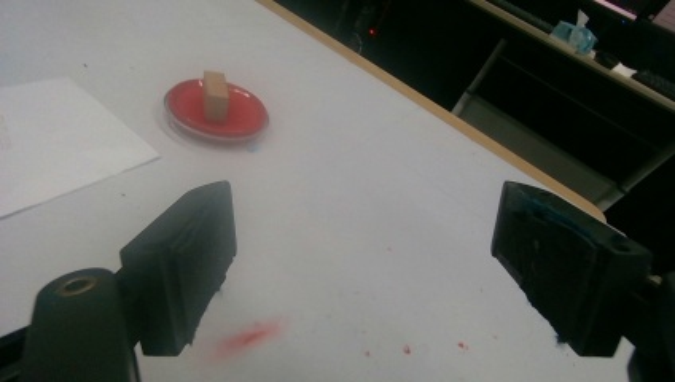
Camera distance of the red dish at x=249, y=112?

28.3 centimeters

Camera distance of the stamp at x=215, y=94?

24.2 centimeters

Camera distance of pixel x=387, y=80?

54.4 centimeters

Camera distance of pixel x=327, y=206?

25.7 centimeters

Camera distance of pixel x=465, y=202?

32.9 centimeters

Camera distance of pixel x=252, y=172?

25.3 centimeters

